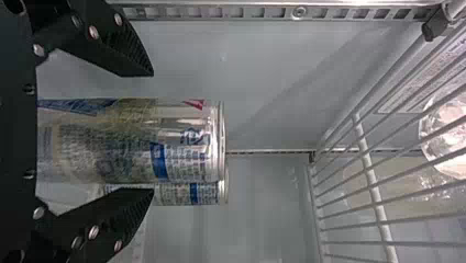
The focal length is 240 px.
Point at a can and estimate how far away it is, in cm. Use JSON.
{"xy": [113, 140], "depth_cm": 12.6}
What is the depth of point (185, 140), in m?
0.127
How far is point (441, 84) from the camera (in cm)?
24.1
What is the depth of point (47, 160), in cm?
12.6
